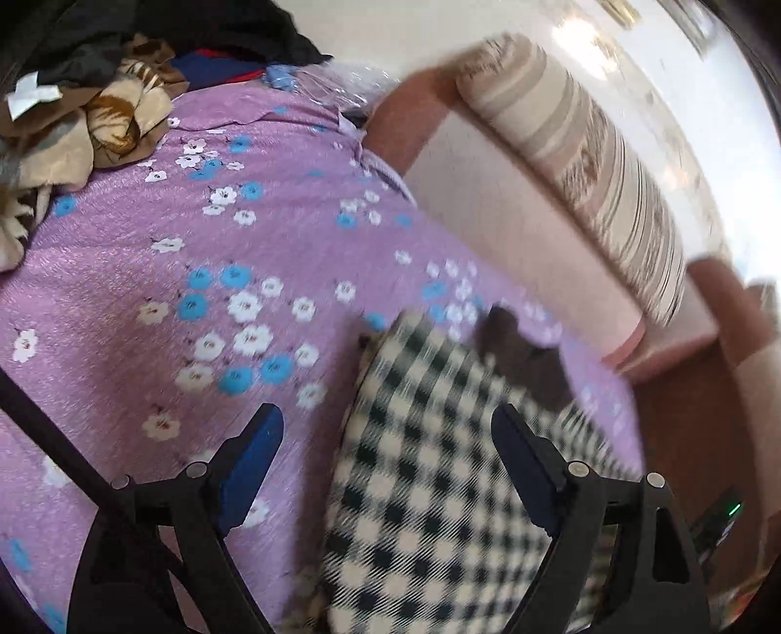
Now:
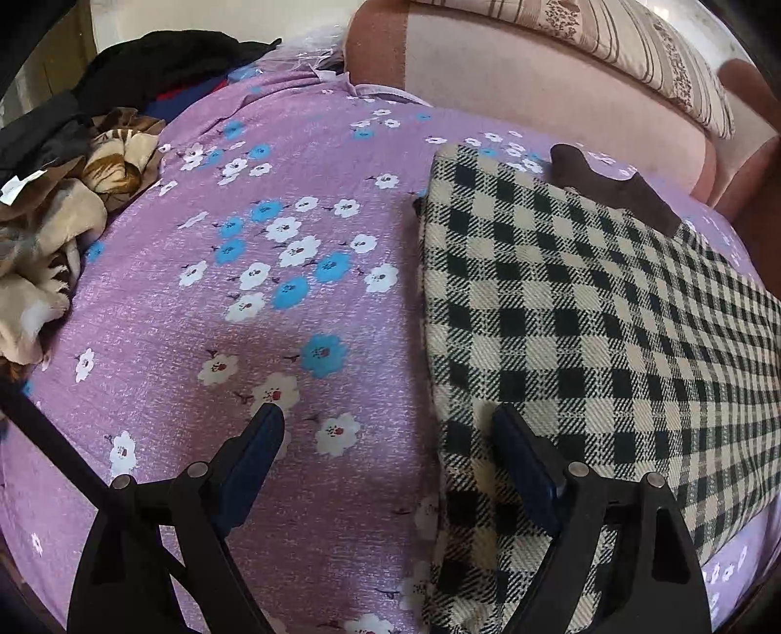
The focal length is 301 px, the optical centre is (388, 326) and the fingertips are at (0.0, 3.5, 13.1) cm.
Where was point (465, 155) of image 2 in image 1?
[420, 329]
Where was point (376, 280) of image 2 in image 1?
[306, 396]
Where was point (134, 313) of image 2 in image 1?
[88, 322]
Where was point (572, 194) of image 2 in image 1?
[487, 375]
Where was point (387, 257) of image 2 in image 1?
[322, 376]
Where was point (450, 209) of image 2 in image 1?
[392, 366]
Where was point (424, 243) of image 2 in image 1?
[360, 387]
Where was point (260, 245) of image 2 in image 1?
[220, 315]
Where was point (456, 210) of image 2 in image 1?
[395, 368]
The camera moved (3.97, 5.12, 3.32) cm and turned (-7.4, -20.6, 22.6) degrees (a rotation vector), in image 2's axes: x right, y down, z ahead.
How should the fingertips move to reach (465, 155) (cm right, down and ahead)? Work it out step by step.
Same point in image 1: (420, 329)
Lens distortion: too large to triangulate
Depth ≈ 14.8 cm
Right of the camera ≈ 4.4 cm
Down from the camera ≈ -9.7 cm
From the fingertips = (right, down, depth) − fingertips = (4.4, -9.7, 14.8) − (0.0, 3.5, 13.1) = (4.4, -13.2, 1.7) cm
Is that point where the fingertips would close? no
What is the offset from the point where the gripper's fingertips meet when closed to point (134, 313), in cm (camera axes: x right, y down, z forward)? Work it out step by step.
Same point in image 1: (88, 322)
Lens distortion: too large to triangulate
Depth ≈ 14.6 cm
Right of the camera ≈ -16.7 cm
Down from the camera ≈ -0.8 cm
From the fingertips = (right, down, depth) − fingertips = (-16.7, -0.8, 14.6) − (0.0, 3.5, 13.1) = (-16.7, -4.3, 1.5) cm
Is that point where the fingertips would close? no
